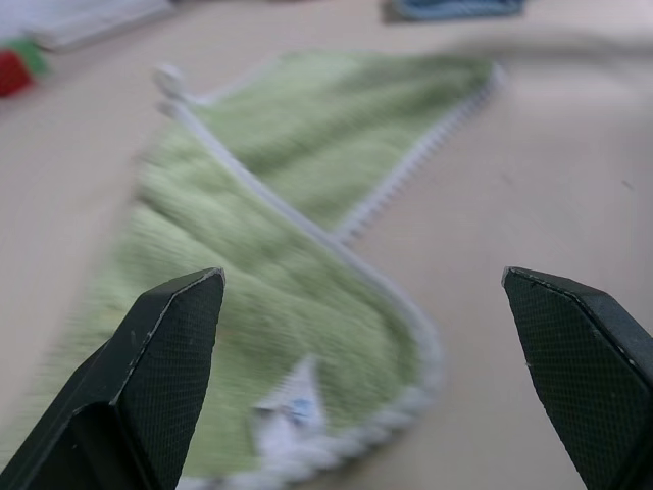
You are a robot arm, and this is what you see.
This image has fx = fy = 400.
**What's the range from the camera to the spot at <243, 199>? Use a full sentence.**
Relative to the camera, the spot at <243, 199> sits at a depth of 222 millimetres.

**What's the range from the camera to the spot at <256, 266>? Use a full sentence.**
Relative to the camera, the spot at <256, 266> sits at a depth of 185 millimetres.

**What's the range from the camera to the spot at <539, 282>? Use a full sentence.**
Relative to the camera, the spot at <539, 282> sits at a depth of 85 millimetres.

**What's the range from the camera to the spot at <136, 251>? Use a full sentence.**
Relative to the camera, the spot at <136, 251> sits at a depth of 203 millimetres.

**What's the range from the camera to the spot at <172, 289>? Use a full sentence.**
Relative to the camera, the spot at <172, 289> sits at a depth of 79 millimetres.

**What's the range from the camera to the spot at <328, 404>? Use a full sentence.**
Relative to the camera, the spot at <328, 404> sits at a depth of 136 millimetres.

